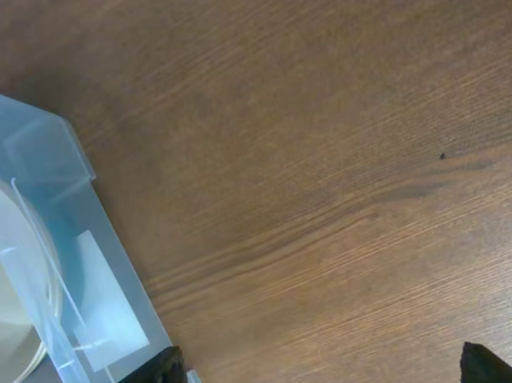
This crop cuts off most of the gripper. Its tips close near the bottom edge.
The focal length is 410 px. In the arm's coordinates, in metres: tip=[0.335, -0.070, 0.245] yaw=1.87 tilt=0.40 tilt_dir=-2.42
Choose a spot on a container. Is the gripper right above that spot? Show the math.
Container: pixel (8, 144)
Where the gripper would land: (367, 244)
Offset right in the image ~ -0.263 m
Offset up in the image ~ 0.077 m
Image right, in the arm's axes = (cos(yaw), sin(yaw)) = (cos(1.87), sin(1.87)) = (-0.295, 0.956)
Image up, in the arm's axes = (-sin(yaw), cos(yaw)) = (-0.956, -0.295)
Move = offset right * image right + offset up * image up = -0.263 * (-0.295, 0.956) + 0.077 * (-0.956, -0.295) = (0.004, -0.274) m
Target = tip + move = (0.335, -0.070) + (0.004, -0.274) = (0.339, -0.344) m
Distance to move = sqrt(0.004**2 + (-0.274)**2) = 0.274 m
Lined up (within 0.02 m)? 0.274 >= 0.02, so no
